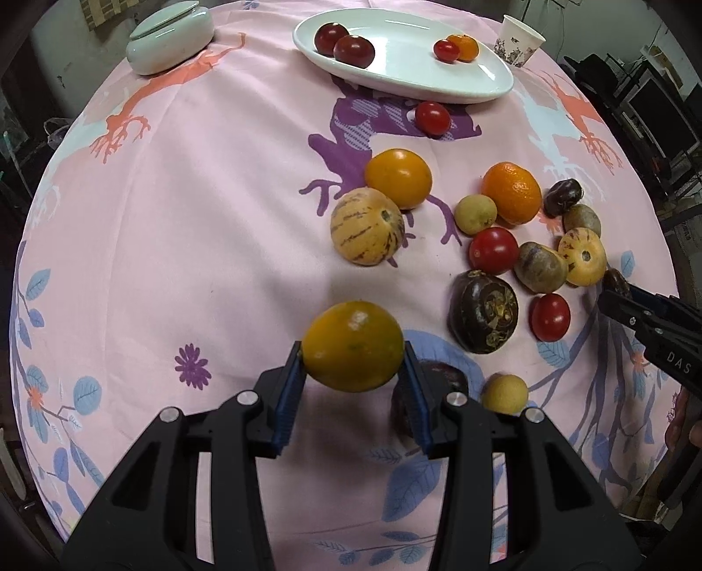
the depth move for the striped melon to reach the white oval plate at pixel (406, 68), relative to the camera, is farther
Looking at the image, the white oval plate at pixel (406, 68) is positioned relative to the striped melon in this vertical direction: up.
